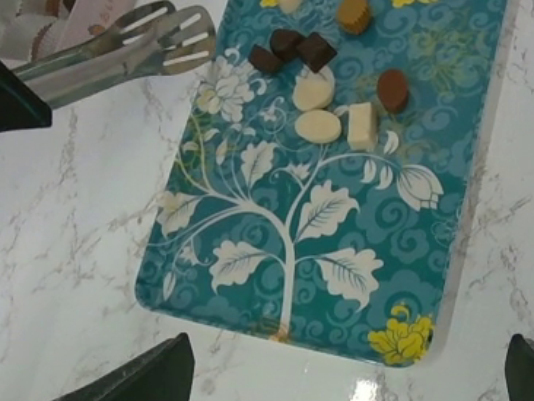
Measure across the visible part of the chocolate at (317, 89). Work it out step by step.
True size ≈ 3.5 cm
Opposite edges: (293, 94), (333, 86)
Size in the image = √((333 − 293)² + (94 − 86)²) = 41 px
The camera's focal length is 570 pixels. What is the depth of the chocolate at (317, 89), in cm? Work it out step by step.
Distance = focal length × true size / size in the image = 570 × 3.5 / 41 = 48.7 cm
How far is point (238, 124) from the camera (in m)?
0.514
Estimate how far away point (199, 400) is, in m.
0.460
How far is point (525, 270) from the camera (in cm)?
39.8
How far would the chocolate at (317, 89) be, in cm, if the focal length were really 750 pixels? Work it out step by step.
Distance = focal length × true size / size in the image = 750 × 3.5 / 41 = 64.0 cm
